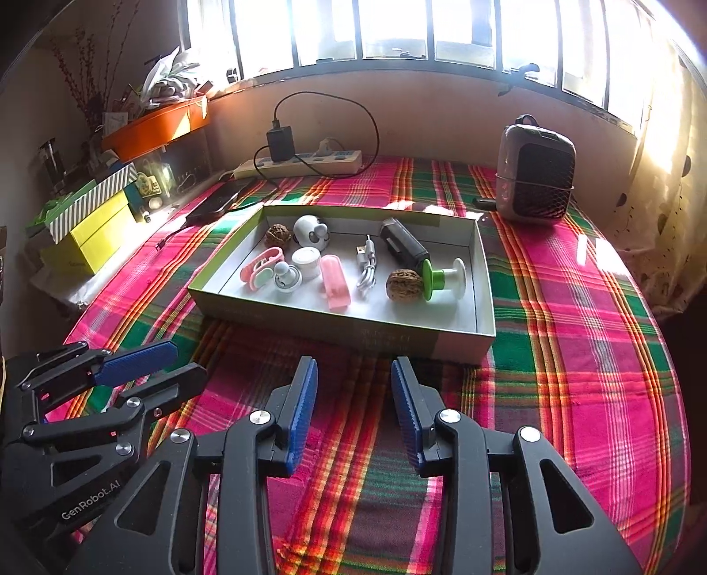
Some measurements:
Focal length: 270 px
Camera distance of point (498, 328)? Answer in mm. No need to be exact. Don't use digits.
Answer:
One hundred ninety-five millimetres.
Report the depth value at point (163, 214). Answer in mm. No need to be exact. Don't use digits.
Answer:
Four hundred thirty-seven millimetres.
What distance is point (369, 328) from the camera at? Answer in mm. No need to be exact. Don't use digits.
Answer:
One hundred seventy-three millimetres.
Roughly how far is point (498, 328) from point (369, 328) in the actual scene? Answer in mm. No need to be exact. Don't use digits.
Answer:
One hundred nine millimetres.
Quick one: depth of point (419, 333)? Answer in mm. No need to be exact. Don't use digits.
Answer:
One hundred sixty-three millimetres.
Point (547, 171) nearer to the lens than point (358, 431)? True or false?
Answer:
False.
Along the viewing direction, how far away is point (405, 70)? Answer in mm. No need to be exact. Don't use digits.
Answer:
Three hundred eighty-one millimetres.
